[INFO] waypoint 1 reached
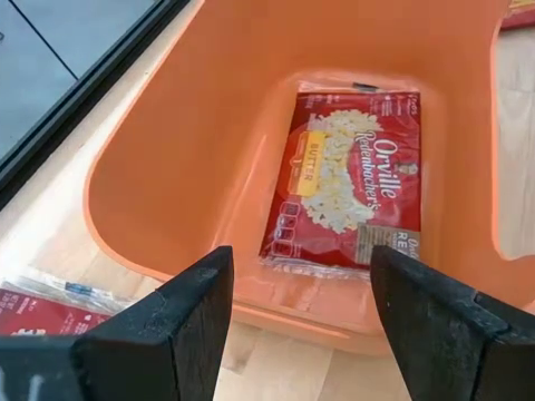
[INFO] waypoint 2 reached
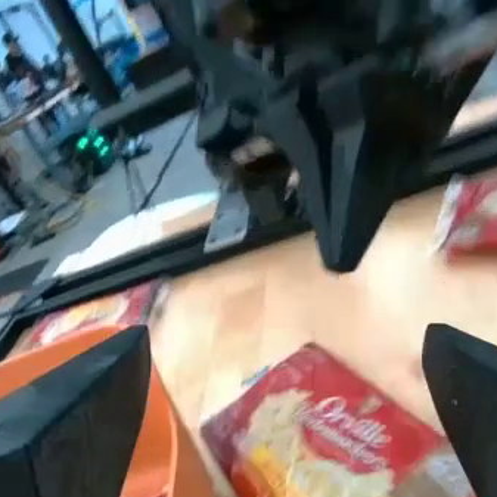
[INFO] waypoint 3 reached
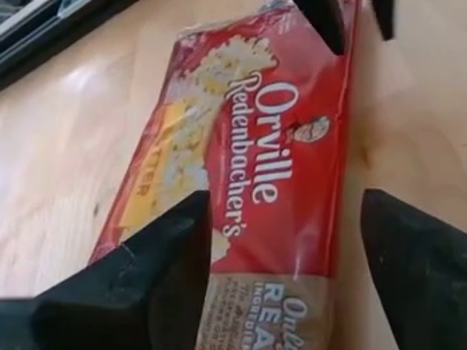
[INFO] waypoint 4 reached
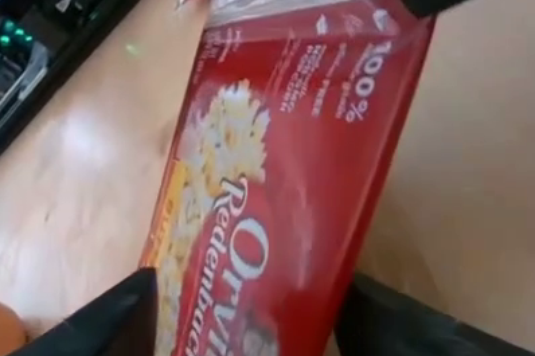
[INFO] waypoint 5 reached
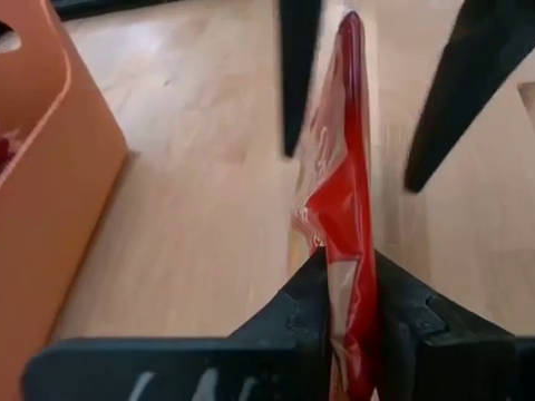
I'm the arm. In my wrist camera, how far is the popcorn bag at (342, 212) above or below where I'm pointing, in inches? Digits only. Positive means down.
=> -0.9
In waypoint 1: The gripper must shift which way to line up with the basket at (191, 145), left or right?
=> left
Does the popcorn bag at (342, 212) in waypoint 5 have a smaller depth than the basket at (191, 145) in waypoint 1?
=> yes
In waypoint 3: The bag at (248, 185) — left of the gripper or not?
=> yes
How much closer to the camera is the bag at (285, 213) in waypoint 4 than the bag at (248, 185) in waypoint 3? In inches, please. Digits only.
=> 2.2
